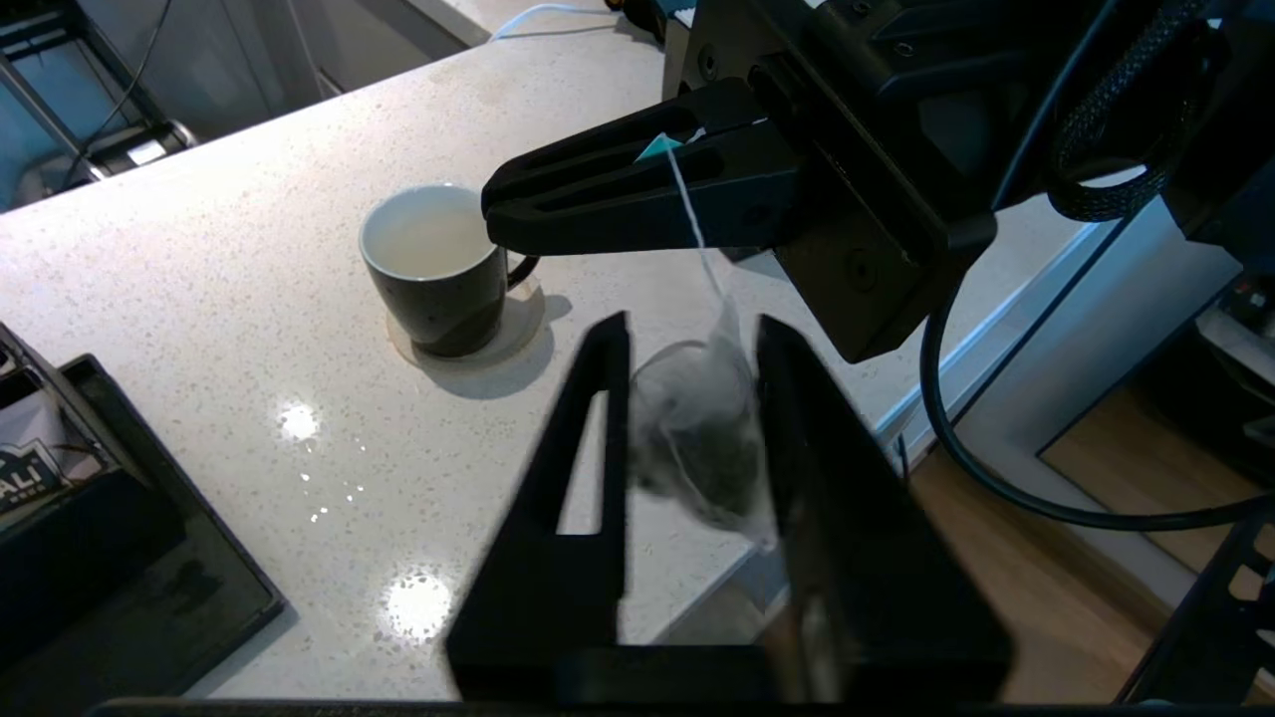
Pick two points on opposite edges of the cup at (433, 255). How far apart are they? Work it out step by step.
Physical size: about 10.7 cm
Edge pixels: (384, 202), (498, 324)
Apparent size = sqrt((498 - 384)^2 + (324 - 202)^2) = 167 px
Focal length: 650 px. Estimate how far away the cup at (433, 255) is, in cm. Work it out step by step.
Distance from the camera = focal length * physical size / apparent size = 650 * 10.7 / 167 = 41.6 cm
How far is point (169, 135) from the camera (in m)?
1.157
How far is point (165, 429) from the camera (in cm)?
41.9
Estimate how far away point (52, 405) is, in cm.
33.3
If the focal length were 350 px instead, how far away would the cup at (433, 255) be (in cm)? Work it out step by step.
Distance from the camera = focal length * physical size / apparent size = 350 * 10.7 / 167 = 22.4 cm
